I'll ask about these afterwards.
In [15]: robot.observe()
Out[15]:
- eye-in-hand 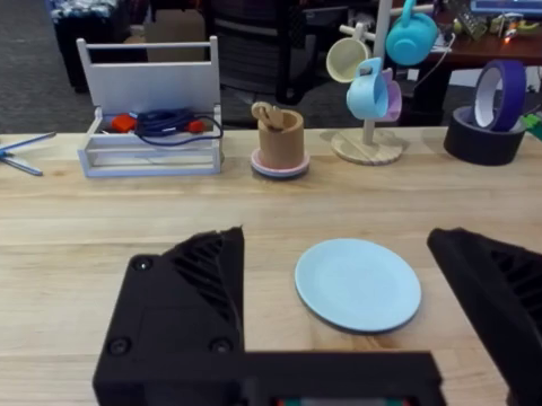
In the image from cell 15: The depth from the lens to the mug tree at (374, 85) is 51.4 cm.
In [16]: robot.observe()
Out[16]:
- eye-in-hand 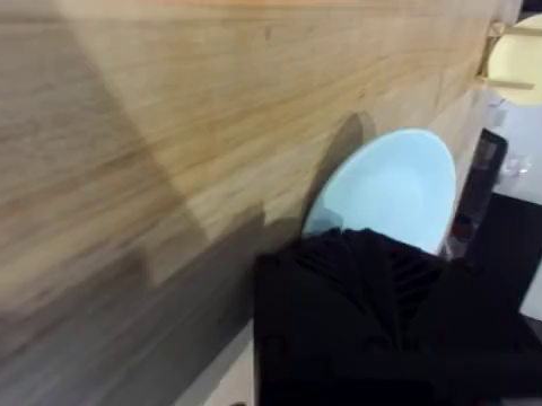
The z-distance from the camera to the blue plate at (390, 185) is 20.9 cm.
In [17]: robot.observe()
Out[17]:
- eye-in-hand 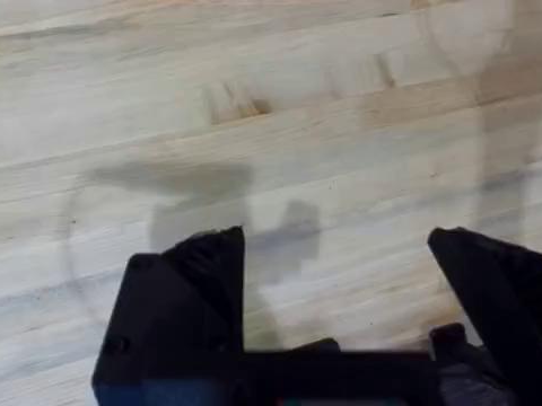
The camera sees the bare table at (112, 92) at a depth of 45.4 cm.
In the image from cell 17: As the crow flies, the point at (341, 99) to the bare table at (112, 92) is 27.3 cm.
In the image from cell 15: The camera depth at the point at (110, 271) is 40.3 cm.
